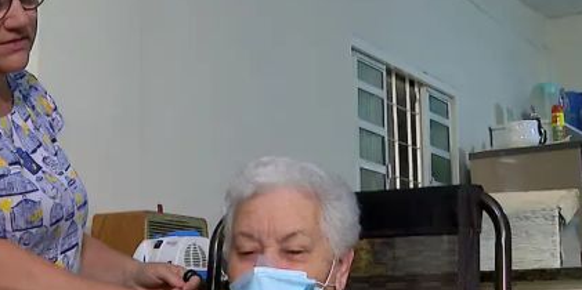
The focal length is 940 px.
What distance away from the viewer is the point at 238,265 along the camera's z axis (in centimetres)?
151

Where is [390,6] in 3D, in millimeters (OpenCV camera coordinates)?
(456, -639, 4427)

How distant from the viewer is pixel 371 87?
4.23 m

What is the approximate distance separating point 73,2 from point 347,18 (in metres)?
1.75

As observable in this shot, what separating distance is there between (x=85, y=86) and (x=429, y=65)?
103 inches

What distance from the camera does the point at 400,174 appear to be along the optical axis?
176 inches

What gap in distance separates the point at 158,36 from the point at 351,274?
128 centimetres

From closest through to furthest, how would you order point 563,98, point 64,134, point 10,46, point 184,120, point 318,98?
point 10,46 < point 64,134 < point 184,120 < point 318,98 < point 563,98

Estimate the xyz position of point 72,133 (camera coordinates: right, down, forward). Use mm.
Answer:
(-563, -31, 2403)

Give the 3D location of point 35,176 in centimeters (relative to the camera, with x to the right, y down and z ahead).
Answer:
(-39, 5, 140)

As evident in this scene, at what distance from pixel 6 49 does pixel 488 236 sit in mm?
1063

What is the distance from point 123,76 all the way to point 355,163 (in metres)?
1.55

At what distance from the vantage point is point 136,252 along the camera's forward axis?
2.13m

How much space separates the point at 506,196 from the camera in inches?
77.0

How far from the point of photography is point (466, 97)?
527cm

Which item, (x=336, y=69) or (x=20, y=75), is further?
(x=336, y=69)

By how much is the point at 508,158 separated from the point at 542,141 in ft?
1.39

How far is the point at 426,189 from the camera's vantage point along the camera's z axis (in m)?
1.75

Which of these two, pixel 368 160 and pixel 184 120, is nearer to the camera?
pixel 184 120

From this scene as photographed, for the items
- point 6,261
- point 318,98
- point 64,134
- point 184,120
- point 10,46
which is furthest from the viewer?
point 318,98

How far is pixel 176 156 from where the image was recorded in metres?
2.83

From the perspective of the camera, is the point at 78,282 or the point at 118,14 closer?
the point at 78,282

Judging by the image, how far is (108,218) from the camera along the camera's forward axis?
228 cm
